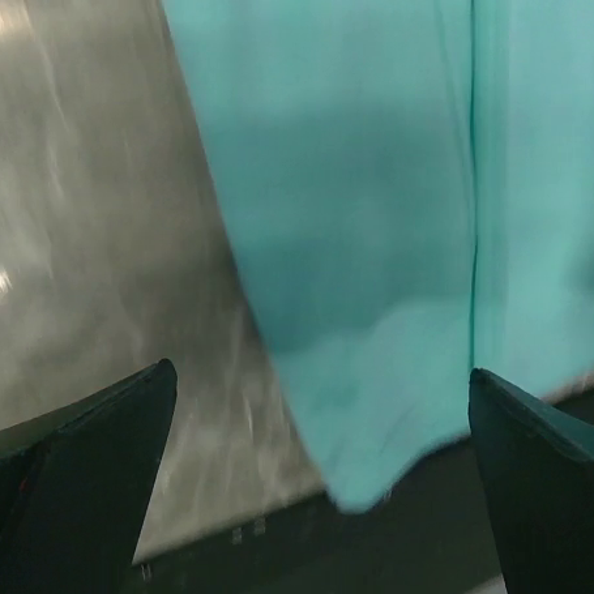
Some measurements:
Distance of the teal cloth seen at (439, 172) from the gripper fingertips?
(A) 11.1 centimetres (B) 18.9 centimetres
Answer: A
